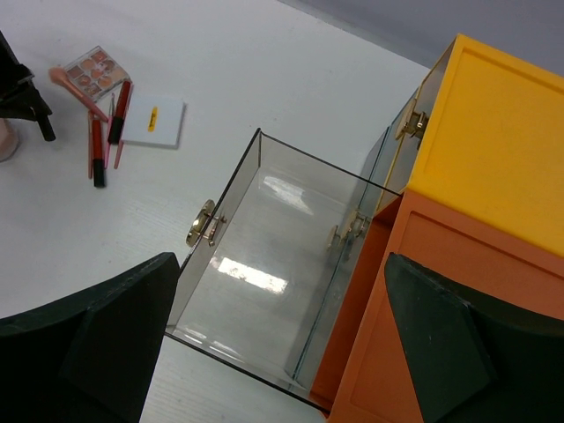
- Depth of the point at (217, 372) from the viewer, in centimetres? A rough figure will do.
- Around 41cm.
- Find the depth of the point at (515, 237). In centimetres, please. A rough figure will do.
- Somewhere near 25cm.
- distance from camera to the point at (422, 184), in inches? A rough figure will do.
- It's about 10in away.
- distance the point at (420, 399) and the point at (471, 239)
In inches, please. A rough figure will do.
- About 7in.
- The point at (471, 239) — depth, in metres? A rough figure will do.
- It's roughly 0.25m from the lens.
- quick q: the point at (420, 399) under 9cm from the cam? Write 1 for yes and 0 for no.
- 0
